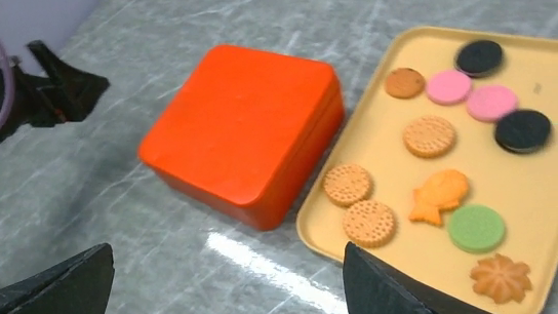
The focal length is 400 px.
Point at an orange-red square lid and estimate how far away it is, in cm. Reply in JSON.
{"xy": [248, 104], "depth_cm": 44.4}
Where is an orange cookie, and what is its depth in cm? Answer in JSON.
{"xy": [369, 222], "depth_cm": 39.4}
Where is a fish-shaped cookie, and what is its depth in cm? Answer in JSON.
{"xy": [442, 192], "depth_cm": 37.7}
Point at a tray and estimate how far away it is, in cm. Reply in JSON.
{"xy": [517, 186], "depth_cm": 37.0}
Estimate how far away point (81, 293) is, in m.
0.12
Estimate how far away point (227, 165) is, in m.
0.42
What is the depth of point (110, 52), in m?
0.71
